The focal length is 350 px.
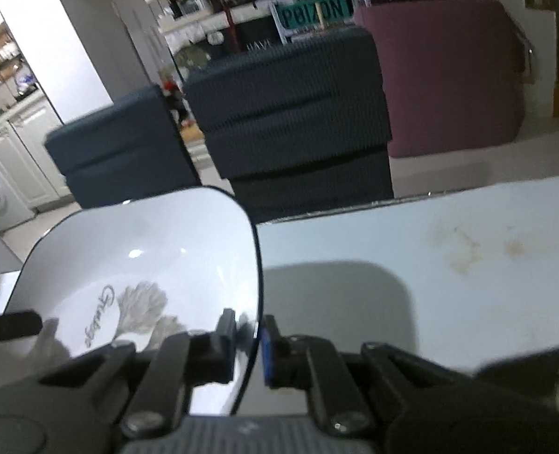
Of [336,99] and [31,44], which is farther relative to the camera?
[31,44]

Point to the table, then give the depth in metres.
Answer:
[458, 298], 0.270 metres

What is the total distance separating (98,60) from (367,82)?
1657 millimetres

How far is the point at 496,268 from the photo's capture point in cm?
27.7

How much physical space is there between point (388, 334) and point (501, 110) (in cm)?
185.1

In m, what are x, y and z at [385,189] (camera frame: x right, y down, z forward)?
(0.274, -0.097, 0.857)

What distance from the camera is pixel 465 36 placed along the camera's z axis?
4.232 feet

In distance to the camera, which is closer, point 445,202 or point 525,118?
point 445,202

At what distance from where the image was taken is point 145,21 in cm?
181.3

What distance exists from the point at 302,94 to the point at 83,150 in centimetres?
58.6

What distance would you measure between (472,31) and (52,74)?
230.5cm

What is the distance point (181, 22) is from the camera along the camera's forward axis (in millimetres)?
1564

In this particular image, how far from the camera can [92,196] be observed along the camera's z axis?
908mm

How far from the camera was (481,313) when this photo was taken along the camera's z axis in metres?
0.252

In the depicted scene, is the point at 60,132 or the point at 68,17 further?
the point at 68,17

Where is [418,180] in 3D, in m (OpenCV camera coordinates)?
(0.663, -0.222, 1.536)

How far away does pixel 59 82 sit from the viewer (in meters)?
1.637

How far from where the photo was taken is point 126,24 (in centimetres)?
181.1
